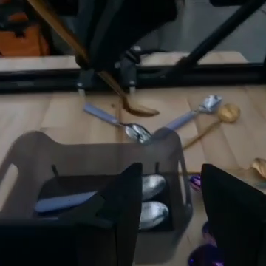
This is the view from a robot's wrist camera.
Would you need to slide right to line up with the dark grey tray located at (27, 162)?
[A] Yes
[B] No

B

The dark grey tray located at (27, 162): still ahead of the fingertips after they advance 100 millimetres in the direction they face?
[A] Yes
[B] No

A

